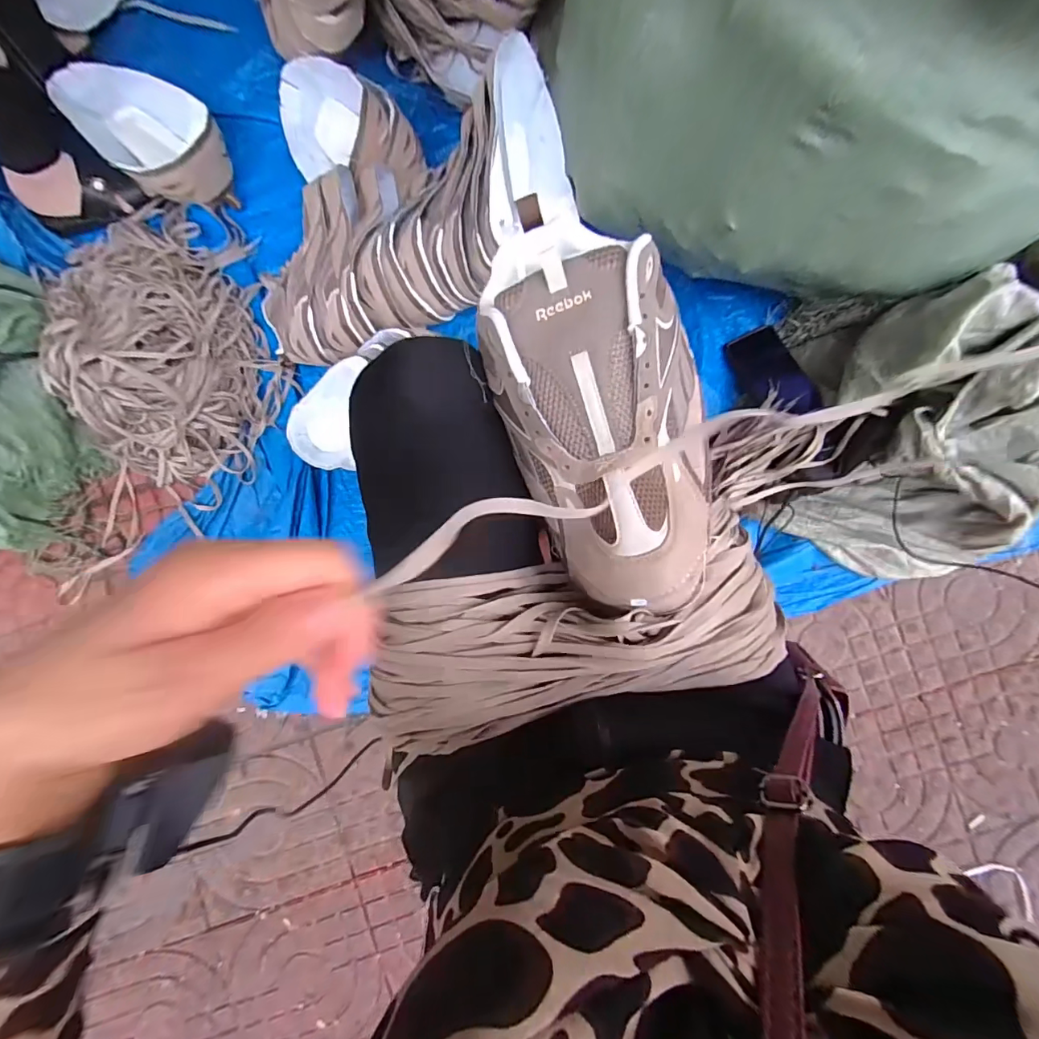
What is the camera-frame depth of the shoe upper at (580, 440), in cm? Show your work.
Edges: (547, 222), (671, 612)
Actual size parallel to the image plane ≈ 25.9 cm
Size in the image = √((671 − 547)² + (612 − 222)²) = 409 px
Focal length ≈ 460 px
Distance = focal length × actual size / size in the image = 460 × 25.9 / 409 = 29.1 cm
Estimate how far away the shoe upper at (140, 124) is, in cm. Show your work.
Edges: (68, 64), (227, 192)
Actual size parallel to the image plane ≈ 32.3 cm
Size in the image = √((227 − 68)² + (192 − 64)²) = 204 px
Distance = focal length × actual size / size in the image = 460 × 32.3 / 204 = 72.8 cm
